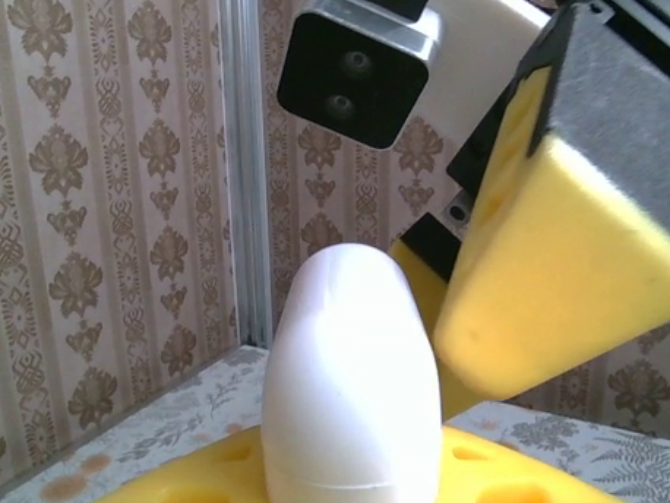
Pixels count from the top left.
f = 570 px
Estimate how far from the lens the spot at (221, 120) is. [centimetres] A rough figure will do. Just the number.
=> 80
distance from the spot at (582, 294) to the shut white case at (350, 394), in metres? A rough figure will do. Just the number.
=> 0.04
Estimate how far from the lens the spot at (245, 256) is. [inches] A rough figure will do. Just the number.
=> 34
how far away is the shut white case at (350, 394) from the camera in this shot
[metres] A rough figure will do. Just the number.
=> 0.07
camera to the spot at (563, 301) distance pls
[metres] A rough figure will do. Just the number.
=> 0.08
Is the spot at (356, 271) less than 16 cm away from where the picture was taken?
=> yep
